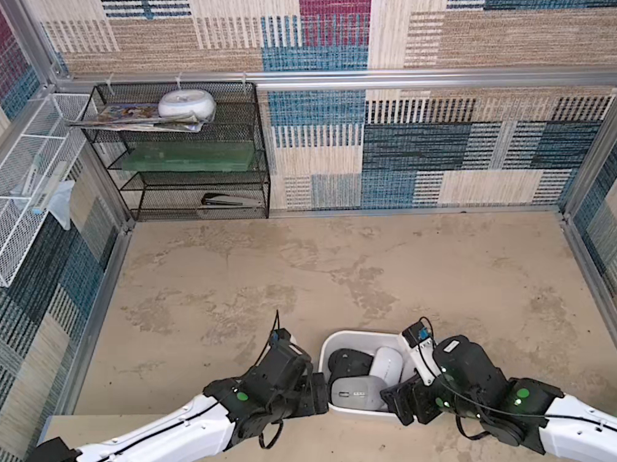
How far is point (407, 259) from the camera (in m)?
1.132
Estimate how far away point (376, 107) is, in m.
1.041
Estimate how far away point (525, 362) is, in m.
0.963
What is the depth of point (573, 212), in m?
1.250
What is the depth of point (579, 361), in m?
0.971
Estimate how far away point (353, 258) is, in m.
1.136
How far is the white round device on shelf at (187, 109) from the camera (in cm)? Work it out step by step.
Edges: (159, 109), (215, 109)
Physical size: about 10.7 cm
Size in the image = 215 - 159 = 56 px
Focal length: about 470 px
Depth = focal length * physical size / size in the image = 470 * 10.7 / 56 = 89.8 cm
